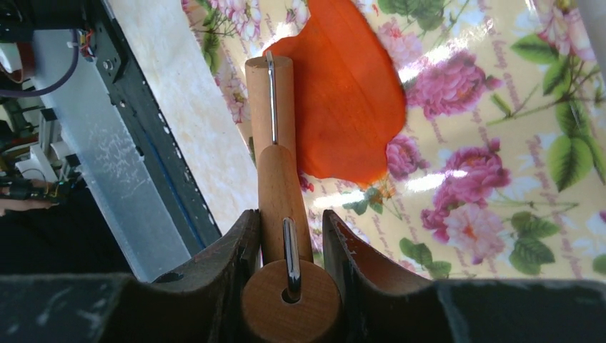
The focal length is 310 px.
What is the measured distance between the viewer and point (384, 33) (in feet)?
0.532

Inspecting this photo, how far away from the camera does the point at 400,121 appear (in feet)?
0.567

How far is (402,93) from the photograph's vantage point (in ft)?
0.548

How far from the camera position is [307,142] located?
0.223 m

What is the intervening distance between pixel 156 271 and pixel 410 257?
24.42 inches

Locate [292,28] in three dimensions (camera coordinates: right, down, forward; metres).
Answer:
(-0.007, -0.094, 0.200)

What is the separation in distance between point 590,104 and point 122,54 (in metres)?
0.442

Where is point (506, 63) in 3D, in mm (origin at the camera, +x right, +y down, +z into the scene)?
(88, -48, 133)

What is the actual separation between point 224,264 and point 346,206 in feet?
0.505

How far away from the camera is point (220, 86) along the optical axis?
26.1 centimetres

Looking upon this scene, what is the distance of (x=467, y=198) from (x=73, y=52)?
57.7 centimetres

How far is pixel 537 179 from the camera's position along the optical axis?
14.1 cm

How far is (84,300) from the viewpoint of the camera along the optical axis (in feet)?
0.107

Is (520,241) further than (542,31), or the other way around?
(520,241)

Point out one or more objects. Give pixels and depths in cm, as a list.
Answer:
- wooden rolling pin (277, 182): 15.7 cm

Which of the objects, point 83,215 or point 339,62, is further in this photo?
point 83,215

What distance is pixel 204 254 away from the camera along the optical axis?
9.1 cm

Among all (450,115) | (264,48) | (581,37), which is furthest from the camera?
(264,48)
